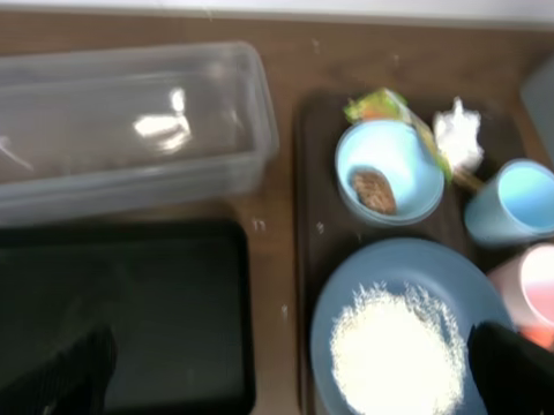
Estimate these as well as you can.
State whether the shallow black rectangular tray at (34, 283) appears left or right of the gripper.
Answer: left
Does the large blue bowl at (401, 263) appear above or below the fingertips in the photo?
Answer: Above
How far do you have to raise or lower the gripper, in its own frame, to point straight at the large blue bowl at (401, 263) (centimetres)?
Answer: down: 16.3
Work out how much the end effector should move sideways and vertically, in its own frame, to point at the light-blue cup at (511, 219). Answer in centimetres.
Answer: right: 21.2 / down: 9.8
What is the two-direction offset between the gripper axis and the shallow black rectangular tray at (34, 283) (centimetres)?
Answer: left: 25.5 / down: 15.3
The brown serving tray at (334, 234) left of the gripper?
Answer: No
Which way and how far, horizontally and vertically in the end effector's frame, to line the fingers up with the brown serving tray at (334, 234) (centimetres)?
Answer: right: 4.4 / down: 13.9
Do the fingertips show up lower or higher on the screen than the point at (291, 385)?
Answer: Higher
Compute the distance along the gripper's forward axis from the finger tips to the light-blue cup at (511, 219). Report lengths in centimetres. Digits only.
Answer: 25.2
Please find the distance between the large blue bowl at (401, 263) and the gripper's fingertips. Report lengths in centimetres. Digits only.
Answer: 33.8
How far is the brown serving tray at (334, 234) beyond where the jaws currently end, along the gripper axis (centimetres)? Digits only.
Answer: 29.4
